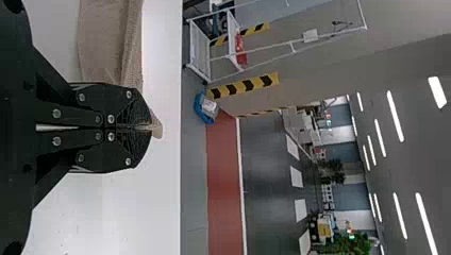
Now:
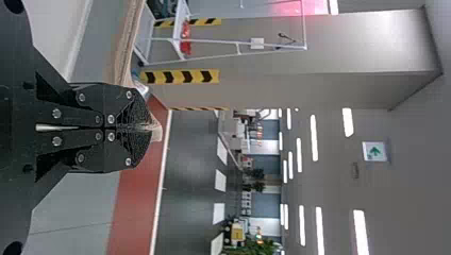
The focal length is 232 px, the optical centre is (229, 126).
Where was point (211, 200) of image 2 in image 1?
[290, 197]
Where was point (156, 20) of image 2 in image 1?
[211, 41]
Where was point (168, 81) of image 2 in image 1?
[232, 92]
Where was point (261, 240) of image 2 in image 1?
[352, 235]
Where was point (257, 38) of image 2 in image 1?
[310, 30]
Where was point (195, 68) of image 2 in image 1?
[254, 76]
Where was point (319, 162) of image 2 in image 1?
[407, 141]
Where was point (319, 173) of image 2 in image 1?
[410, 155]
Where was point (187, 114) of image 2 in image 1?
[253, 118]
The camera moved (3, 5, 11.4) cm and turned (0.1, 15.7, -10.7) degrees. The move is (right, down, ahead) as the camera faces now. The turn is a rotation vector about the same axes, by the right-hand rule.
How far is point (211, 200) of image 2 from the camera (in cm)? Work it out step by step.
In image 1: (290, 197)
Lens distortion: small
Without the rotation = (290, 197) rotated by (-0.1, -15.7, 10.7) degrees = (212, 200)
Disparity in x = 212 - 211 = 1 px, too small to triangulate
Estimated depth ≈ 585.9 cm
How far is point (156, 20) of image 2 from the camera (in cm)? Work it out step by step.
In image 1: (211, 41)
Lens distortion: small
Without the rotation = (211, 41) rotated by (-0.1, -15.7, 10.7) degrees = (162, 29)
Disparity in y = 29 - 20 = 9 px, too small to triangulate
Estimated depth ≈ 244.3 cm
